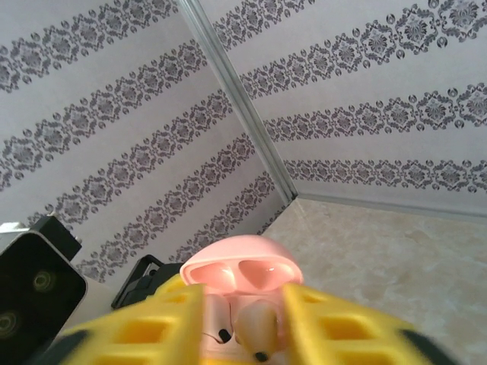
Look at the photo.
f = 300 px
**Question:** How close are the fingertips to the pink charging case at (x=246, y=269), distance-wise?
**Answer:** 1.4 centimeters.

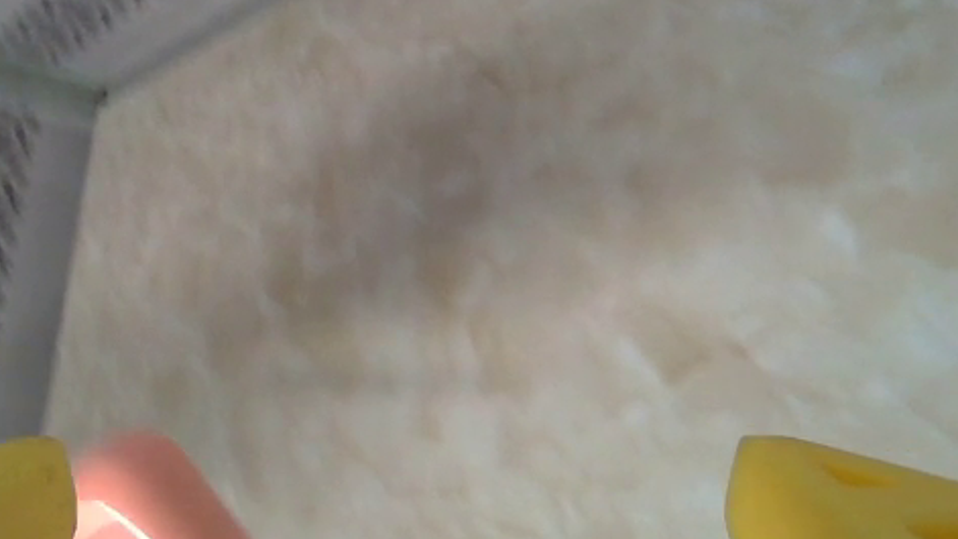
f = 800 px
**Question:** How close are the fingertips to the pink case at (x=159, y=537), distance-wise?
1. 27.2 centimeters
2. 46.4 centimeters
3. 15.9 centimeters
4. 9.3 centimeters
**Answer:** 4. 9.3 centimeters

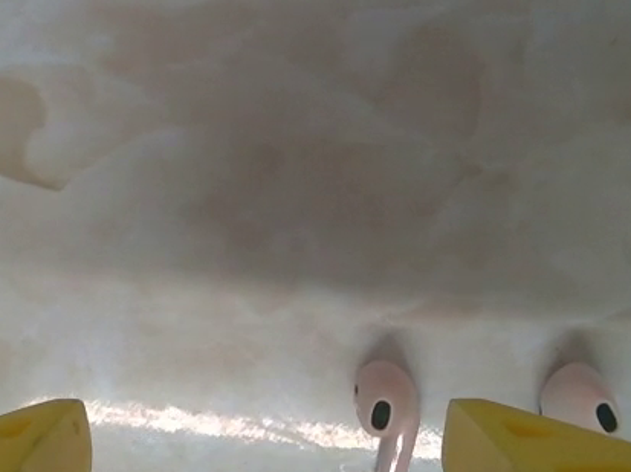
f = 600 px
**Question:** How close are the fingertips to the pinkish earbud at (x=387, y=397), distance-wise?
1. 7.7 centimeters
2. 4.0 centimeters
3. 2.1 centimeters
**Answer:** 2. 4.0 centimeters

